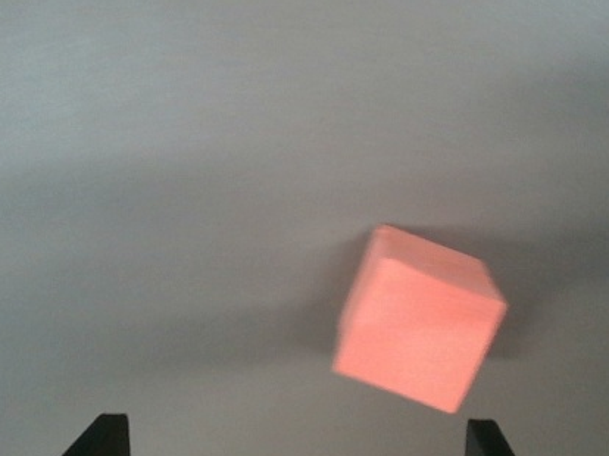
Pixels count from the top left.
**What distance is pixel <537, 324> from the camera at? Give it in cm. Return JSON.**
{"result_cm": 30.6}

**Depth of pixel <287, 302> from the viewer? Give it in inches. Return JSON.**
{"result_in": 12.7}

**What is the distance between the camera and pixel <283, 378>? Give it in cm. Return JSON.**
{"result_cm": 33.5}

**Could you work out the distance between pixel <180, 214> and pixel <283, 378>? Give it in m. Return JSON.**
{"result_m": 0.112}

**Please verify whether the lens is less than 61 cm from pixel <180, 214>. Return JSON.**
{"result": true}

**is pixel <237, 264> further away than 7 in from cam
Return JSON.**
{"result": true}

